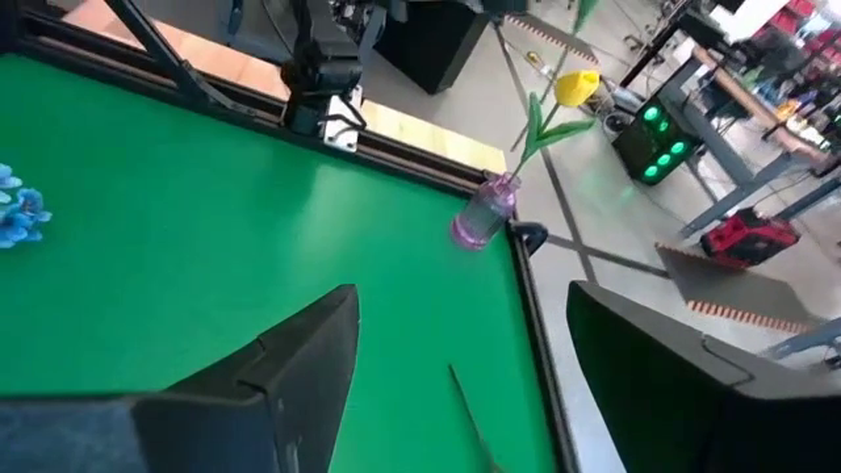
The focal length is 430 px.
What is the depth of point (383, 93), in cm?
243.5
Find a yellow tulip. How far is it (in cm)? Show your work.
Position in the image: (576, 86)
Opposite edges: (555, 89), (595, 89)
Size in the image = 595 − 555 = 40 px
True size ≈ 3.9 cm
Depth = focal length × true size / size in the image = 430 × 3.9 / 40 = 41.9 cm
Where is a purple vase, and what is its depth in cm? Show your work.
Position in the image: (486, 212)
Opposite edges: (460, 243), (515, 178)
Size in the image = √((515 − 460)² + (243 − 178)²) = 85 px
True size ≈ 12.8 cm
Depth = focal length × true size / size in the image = 430 × 12.8 / 85 = 64.8 cm
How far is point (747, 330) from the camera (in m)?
2.55
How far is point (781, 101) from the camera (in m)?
2.97
